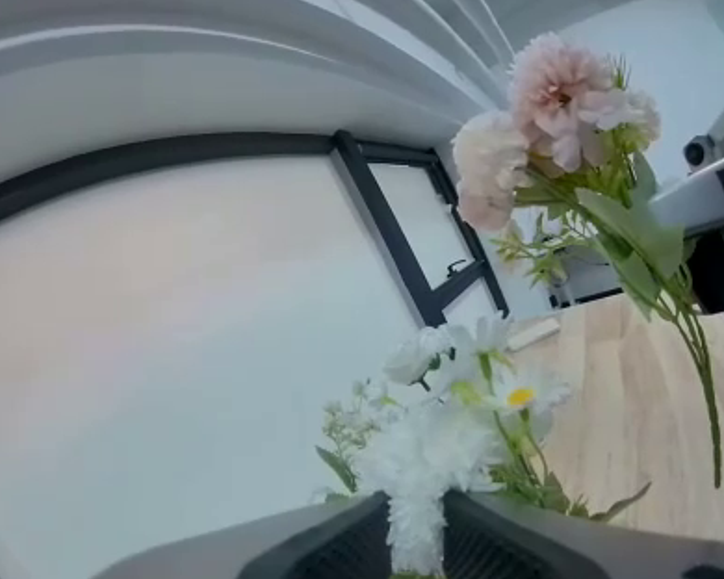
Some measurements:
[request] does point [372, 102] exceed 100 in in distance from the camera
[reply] No
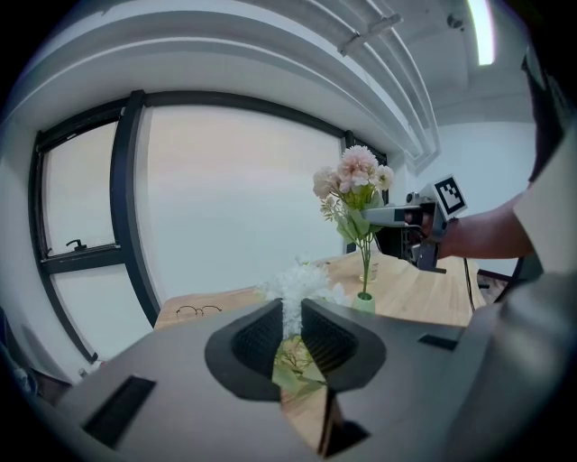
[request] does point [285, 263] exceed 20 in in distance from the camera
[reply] Yes
